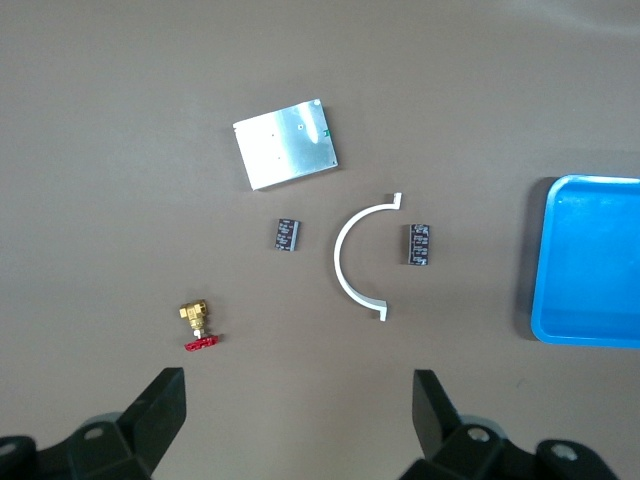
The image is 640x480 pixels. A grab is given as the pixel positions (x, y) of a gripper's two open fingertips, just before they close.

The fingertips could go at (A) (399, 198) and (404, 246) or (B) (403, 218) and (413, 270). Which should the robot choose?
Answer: B

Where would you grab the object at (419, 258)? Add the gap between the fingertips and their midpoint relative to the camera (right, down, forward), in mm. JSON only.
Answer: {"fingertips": [[400, 243], [430, 243]], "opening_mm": 47, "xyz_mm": [145, -1, 608]}

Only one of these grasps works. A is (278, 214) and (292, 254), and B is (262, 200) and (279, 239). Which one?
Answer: A

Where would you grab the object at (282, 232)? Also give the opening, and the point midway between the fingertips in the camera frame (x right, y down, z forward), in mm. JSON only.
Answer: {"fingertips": [[272, 230], [303, 236]], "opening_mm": 49, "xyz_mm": [-55, -16, 608]}

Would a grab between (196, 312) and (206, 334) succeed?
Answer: No

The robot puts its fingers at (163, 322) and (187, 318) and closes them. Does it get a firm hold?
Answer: No

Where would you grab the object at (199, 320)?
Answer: [[184, 327], [216, 324]]

